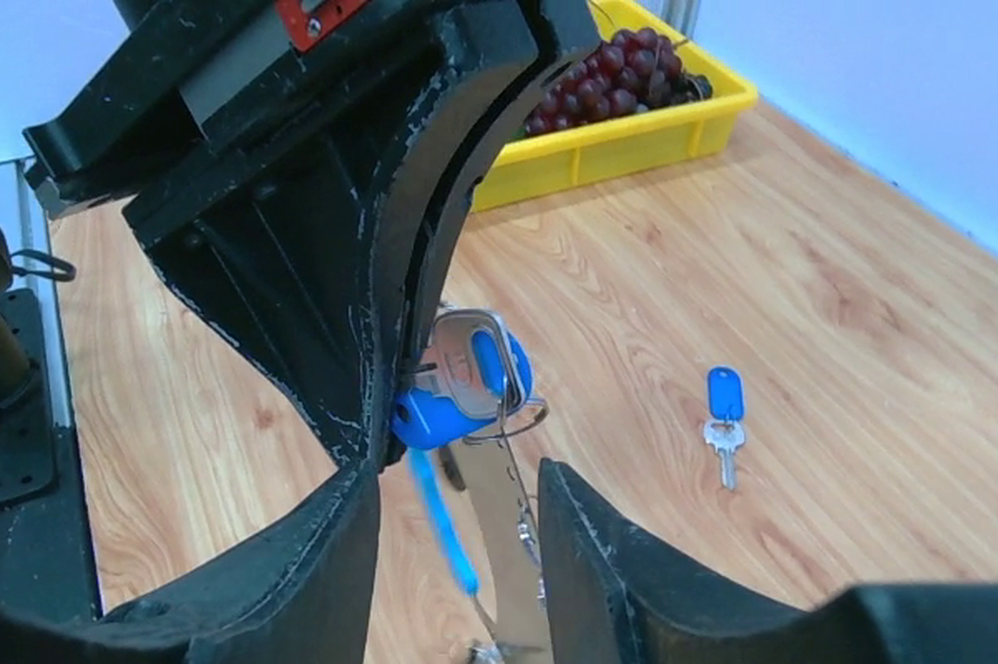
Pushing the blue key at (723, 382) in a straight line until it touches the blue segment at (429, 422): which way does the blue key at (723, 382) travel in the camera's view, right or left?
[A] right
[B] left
B
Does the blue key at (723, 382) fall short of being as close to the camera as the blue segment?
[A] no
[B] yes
B
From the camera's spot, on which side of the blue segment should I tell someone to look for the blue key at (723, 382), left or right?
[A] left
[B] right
B
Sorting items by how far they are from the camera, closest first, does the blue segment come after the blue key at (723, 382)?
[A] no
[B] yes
A
